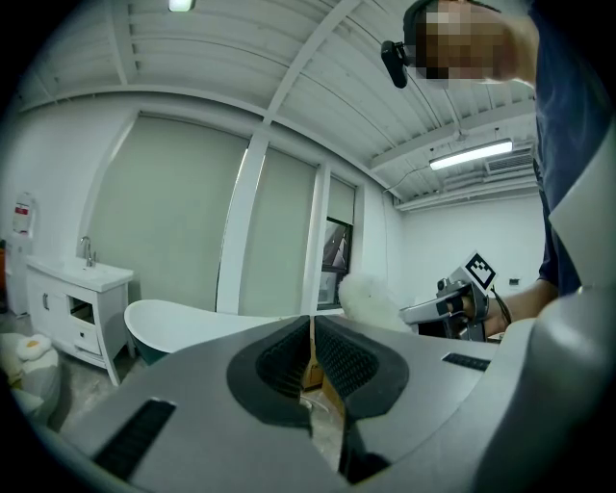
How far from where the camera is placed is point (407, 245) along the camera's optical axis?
2.791m

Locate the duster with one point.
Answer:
(371,298)

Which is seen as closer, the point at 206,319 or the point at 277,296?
the point at 206,319

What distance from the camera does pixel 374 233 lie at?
2.315 m

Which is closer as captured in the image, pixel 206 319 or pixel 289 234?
pixel 206 319

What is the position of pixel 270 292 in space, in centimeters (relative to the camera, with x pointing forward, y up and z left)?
(155.6, -51.8, 42.7)

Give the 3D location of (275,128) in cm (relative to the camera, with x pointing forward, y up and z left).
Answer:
(142.2, 139.3, 39.5)

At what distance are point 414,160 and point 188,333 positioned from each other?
135.66 inches

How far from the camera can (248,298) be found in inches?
56.09

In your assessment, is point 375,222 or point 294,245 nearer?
point 294,245

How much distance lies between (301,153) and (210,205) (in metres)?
1.280

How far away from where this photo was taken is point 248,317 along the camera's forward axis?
121.9 cm

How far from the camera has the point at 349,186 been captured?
2.310 meters

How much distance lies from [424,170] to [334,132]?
169.0 cm

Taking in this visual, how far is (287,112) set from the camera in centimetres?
130.4

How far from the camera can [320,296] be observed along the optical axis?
212.1 cm

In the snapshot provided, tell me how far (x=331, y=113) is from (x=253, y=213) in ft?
4.832

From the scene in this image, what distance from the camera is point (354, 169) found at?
6.907 ft
